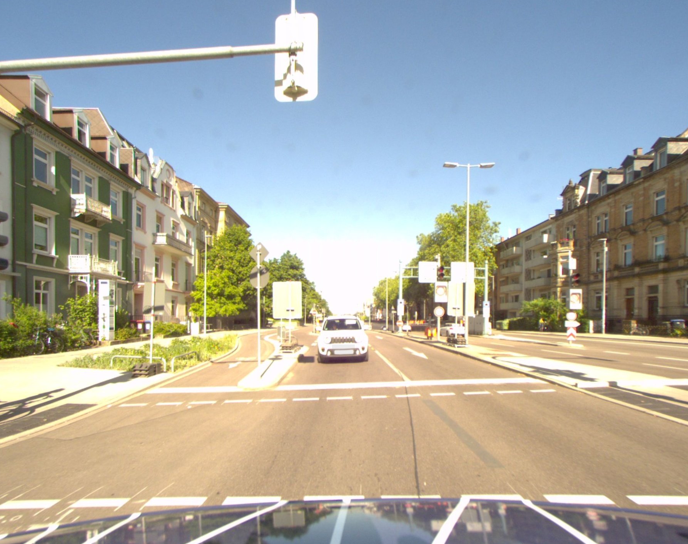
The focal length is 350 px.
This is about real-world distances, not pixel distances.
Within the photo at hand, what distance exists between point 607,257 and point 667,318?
10.0 meters

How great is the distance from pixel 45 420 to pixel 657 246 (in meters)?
41.9

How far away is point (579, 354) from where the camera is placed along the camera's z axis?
51.5 ft

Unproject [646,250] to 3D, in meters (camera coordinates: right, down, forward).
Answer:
(27.18, -1.77, 31.83)

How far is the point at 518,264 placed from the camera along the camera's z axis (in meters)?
53.0

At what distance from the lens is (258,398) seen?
7363 mm

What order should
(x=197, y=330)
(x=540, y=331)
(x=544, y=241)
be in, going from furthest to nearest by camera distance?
(x=544, y=241)
(x=540, y=331)
(x=197, y=330)

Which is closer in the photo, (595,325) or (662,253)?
(662,253)

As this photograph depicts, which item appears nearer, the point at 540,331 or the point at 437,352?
the point at 437,352

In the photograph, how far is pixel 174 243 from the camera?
33593mm

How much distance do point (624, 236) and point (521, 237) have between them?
2028 cm

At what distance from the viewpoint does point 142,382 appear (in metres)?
8.89

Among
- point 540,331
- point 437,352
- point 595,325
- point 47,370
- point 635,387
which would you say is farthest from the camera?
point 540,331

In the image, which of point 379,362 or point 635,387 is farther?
point 379,362

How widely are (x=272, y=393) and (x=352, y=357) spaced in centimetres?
508

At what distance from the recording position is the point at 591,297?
38181mm

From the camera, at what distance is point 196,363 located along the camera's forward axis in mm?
11812

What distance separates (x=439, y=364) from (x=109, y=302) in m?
17.4

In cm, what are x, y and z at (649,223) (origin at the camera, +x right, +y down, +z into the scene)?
(2723, -416, 3196)

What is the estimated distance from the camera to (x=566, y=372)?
8.95 metres

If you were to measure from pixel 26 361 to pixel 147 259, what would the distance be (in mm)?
19731

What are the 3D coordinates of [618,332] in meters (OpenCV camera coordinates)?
(26.38, 5.87, 32.94)

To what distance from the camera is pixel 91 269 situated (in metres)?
22.3
